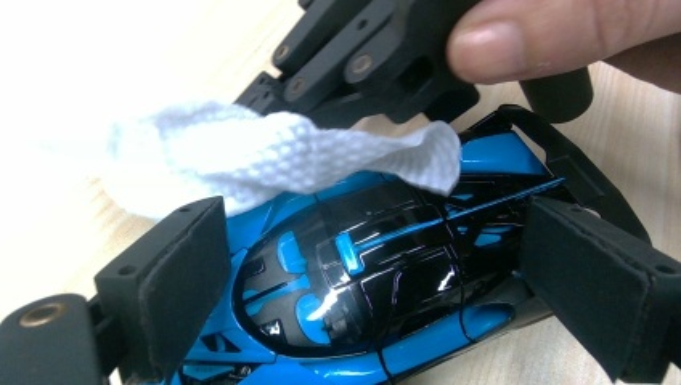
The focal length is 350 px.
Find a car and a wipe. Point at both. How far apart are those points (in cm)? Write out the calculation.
Car: pixel (376, 284), depth ~ 8.9 cm
Wipe: pixel (201, 149), depth ~ 9.5 cm
Offset in the image plane ~ 5.9 cm
Depth offset = 9.5 - 8.9 = 0.6 cm
Straight-line distance = sqrt(offset in the image plane**2 + depth offset**2) = sqrt(5.9**2 + 0.6**2) = 5.9 cm
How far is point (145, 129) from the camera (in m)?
0.096
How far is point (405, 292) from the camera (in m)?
0.090
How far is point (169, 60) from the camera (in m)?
0.174
